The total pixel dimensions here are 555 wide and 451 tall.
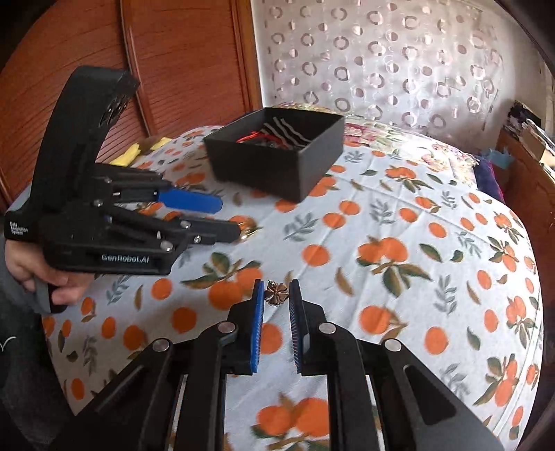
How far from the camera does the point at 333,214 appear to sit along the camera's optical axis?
194 millimetres

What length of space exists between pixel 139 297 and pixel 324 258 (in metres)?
0.159

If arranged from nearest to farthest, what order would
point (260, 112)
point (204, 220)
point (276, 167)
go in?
point (204, 220), point (276, 167), point (260, 112)

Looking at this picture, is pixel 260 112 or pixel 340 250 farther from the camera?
pixel 260 112

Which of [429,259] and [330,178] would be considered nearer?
[429,259]

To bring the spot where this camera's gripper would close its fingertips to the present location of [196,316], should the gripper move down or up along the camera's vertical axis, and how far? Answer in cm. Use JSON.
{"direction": "down", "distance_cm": 2.2}

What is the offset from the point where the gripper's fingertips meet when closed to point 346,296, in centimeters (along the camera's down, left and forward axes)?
(0.7, -4.7, 0.9)

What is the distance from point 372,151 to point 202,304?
0.950ft

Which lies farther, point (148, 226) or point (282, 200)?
point (282, 200)

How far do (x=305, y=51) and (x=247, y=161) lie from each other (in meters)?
2.107

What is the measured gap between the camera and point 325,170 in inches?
9.17

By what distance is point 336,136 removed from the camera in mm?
225

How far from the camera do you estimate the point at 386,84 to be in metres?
1.347

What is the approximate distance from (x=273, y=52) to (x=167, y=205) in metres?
2.311

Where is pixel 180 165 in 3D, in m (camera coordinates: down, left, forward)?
(-0.110, 0.153, 0.304)

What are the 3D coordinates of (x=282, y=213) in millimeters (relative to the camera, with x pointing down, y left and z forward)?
(-19, -5, 201)

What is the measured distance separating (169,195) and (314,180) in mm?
142

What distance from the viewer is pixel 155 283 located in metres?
0.159

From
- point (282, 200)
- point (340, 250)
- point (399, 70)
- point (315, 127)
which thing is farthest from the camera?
point (399, 70)

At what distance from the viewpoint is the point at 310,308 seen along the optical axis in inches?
3.44

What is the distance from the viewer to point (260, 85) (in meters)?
1.917

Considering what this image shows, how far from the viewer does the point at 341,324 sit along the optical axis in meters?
0.125

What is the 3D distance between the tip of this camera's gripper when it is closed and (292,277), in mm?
27

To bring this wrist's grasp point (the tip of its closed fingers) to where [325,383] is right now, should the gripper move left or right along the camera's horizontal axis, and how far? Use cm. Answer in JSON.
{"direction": "right", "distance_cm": 2.7}

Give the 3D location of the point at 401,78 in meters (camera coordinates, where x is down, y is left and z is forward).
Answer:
(-1.341, -1.078, 1.226)

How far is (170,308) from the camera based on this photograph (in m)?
0.143

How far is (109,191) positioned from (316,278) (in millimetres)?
168
